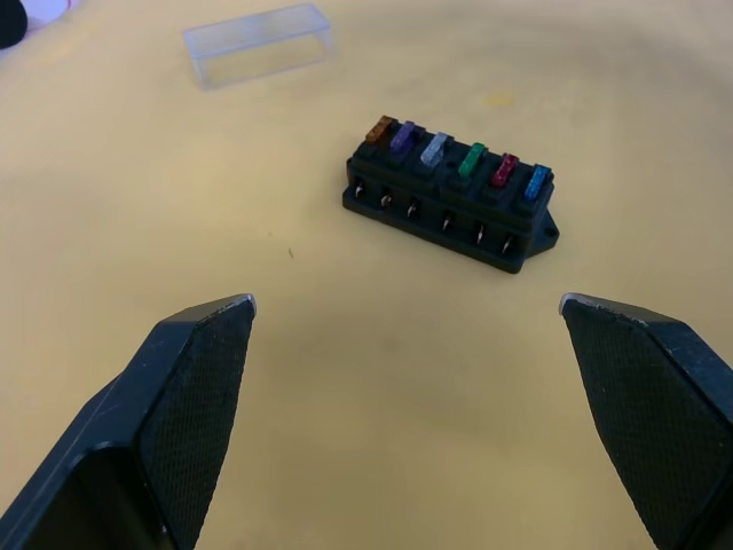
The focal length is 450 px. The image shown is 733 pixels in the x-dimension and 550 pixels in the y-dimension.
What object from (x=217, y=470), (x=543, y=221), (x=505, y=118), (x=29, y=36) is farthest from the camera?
(x=29, y=36)

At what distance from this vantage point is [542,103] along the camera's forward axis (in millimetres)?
277

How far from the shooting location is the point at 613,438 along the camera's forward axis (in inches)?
3.22

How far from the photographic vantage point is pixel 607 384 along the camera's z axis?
0.084 meters

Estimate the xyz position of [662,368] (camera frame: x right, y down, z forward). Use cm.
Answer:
(4.4, 1.4, 6.7)

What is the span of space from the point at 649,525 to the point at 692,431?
2.0 centimetres

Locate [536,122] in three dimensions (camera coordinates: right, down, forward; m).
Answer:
(0.100, -0.090, 0.266)

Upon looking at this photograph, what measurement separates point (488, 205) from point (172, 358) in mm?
154

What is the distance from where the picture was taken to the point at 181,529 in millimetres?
64

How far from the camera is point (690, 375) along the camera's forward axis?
0.063m

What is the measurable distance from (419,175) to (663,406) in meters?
0.149

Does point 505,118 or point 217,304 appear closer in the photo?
point 217,304

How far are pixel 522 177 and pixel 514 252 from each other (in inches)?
1.33

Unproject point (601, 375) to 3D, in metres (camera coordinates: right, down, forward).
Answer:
(0.045, 0.019, 0.086)

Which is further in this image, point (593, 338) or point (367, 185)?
point (367, 185)

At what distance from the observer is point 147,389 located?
0.199 feet

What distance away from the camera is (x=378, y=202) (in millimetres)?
220

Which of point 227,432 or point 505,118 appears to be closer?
point 227,432

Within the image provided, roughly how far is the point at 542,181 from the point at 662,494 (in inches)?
5.82

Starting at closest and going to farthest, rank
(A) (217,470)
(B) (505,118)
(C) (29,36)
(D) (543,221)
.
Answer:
(A) (217,470)
(D) (543,221)
(B) (505,118)
(C) (29,36)

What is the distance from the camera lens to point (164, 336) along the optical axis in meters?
0.071

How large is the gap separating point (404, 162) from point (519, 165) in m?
0.052

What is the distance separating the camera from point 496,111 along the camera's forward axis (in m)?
0.272
